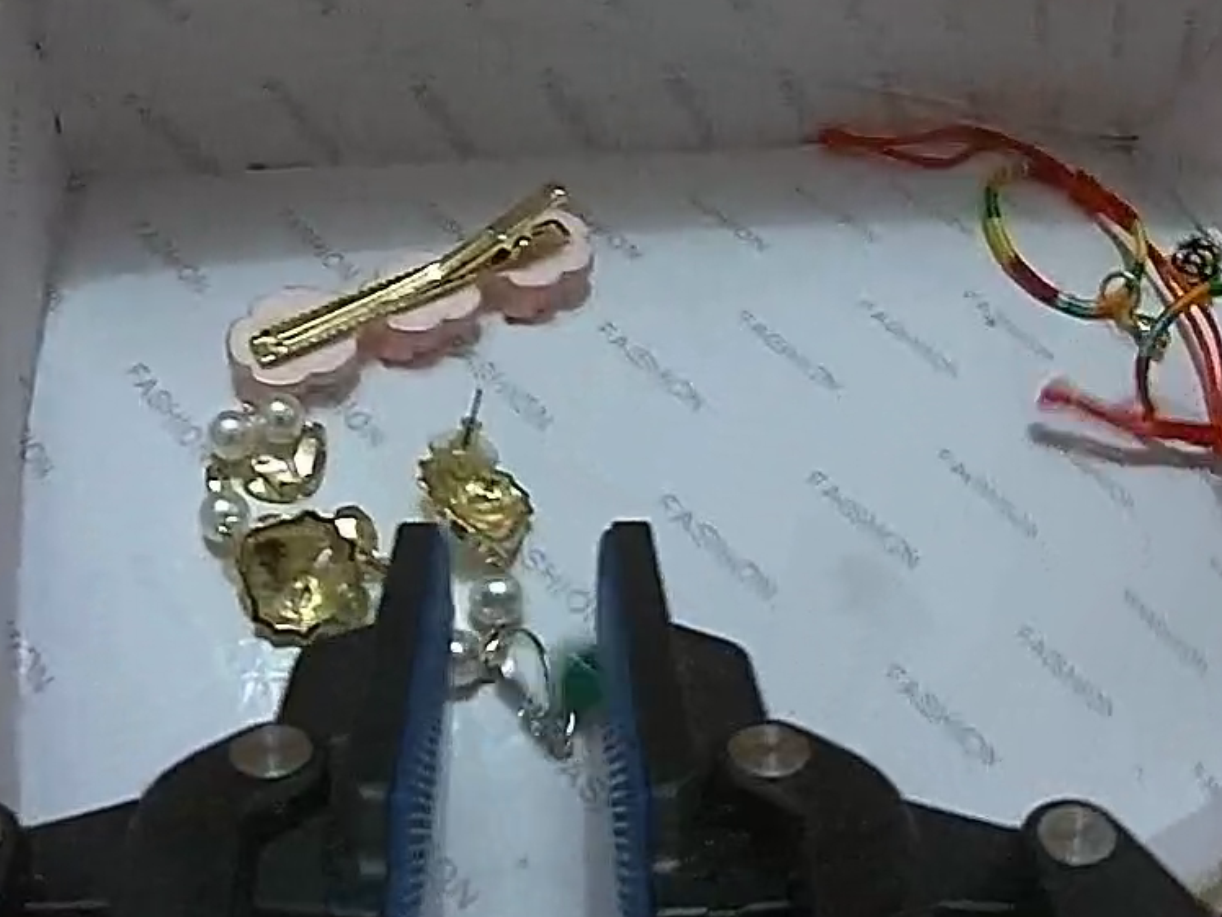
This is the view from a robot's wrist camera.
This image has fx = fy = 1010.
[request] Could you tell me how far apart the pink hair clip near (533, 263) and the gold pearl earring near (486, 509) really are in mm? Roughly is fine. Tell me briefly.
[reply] Approximately 46 millimeters.
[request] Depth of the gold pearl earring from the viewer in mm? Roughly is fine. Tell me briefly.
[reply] 142 millimeters or so.
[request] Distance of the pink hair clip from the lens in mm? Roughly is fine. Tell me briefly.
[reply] 169 millimeters.
